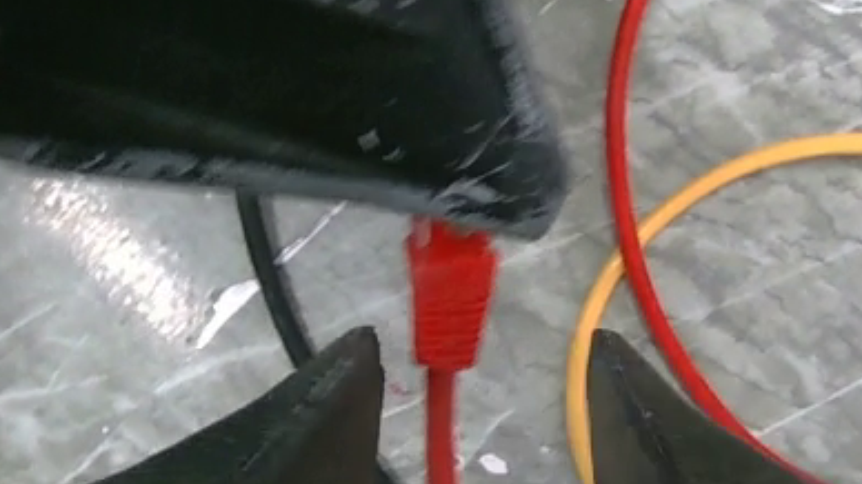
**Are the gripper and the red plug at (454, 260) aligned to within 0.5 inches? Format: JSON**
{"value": false}

